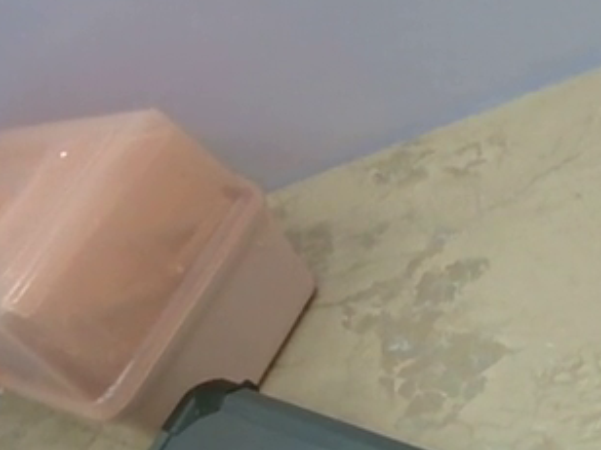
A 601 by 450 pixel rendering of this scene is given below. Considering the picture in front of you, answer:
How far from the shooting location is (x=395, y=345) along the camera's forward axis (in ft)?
2.040

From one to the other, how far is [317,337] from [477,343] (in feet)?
0.494

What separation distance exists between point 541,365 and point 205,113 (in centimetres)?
43.3

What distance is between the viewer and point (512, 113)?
724mm

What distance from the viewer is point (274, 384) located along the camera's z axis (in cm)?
67.2

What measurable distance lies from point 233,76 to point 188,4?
0.076 m

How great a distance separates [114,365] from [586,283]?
12.69 inches

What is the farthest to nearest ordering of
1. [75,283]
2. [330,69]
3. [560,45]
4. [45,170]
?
[330,69] > [560,45] > [45,170] > [75,283]

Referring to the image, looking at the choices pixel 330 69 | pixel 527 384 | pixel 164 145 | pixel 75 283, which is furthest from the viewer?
pixel 330 69

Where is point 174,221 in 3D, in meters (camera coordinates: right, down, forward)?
(-0.088, -0.001, 0.605)

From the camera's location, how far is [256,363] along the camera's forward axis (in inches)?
26.15

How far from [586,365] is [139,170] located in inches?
12.62

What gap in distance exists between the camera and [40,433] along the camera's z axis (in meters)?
0.837

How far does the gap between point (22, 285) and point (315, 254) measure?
285 mm

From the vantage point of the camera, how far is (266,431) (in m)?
0.492

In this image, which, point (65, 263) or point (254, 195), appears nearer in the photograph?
point (65, 263)

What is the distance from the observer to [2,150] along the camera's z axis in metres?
0.757

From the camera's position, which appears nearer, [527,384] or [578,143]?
[527,384]

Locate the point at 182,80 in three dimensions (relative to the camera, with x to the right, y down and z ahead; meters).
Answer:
(-0.109, -0.131, 0.808)

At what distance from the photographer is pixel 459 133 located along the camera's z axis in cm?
74.8

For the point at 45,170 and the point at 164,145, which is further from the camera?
the point at 45,170

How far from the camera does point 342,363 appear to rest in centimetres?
64.2

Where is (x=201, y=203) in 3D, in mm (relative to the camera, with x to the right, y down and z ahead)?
(-70, -14, 617)
